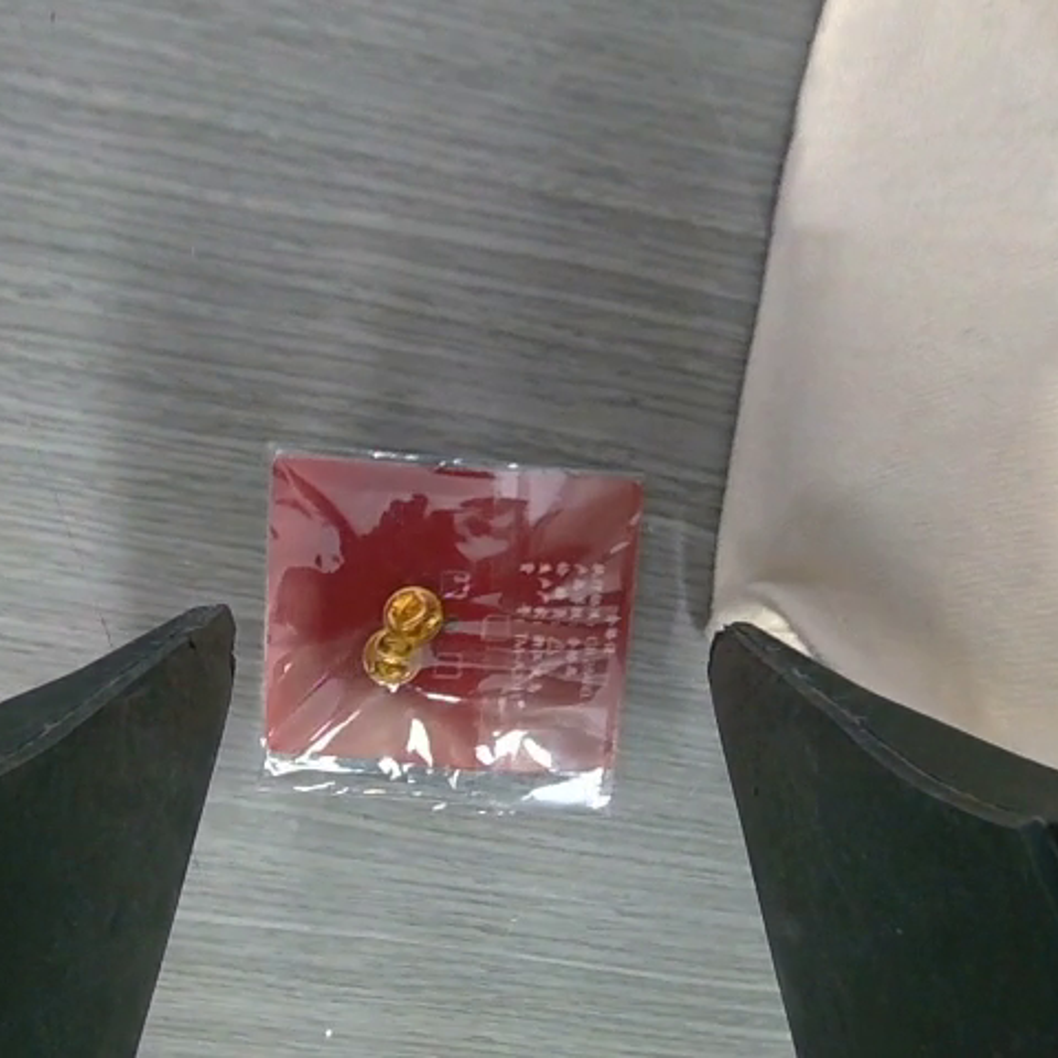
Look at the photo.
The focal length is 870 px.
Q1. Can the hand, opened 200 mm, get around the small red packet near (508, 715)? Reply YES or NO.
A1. YES

